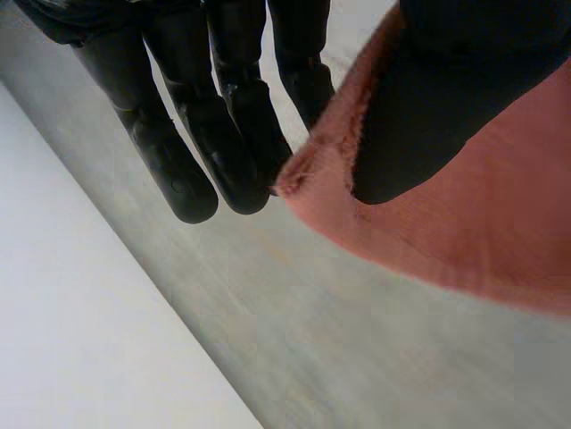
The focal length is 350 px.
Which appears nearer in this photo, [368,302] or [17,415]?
[17,415]

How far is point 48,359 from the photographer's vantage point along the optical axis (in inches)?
18.54

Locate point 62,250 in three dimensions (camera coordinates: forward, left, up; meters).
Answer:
(0.597, 0.386, -0.057)

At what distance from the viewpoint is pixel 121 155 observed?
2.538 ft

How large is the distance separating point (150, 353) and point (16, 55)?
2.929ft

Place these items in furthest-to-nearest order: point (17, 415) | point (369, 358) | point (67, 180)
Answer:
1. point (67, 180)
2. point (369, 358)
3. point (17, 415)

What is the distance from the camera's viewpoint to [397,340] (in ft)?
1.746

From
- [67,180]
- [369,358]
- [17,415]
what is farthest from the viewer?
[67,180]

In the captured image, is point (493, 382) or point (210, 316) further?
point (210, 316)

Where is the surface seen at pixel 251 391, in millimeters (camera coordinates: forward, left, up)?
(594, 60, -295)

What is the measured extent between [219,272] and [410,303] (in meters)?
0.341

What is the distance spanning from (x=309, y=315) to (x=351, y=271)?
0.336ft

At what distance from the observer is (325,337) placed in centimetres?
57.0

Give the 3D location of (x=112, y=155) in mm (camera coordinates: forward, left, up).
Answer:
(781, 389, 138)

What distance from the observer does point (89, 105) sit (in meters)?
0.828

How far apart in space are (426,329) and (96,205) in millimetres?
683

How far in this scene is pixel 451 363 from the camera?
502 mm

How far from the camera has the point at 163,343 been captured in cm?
59.3

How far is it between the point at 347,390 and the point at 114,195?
606 millimetres

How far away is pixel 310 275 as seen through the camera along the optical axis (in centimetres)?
60.0

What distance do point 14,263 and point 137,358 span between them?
0.783 feet

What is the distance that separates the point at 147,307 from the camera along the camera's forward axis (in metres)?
0.623
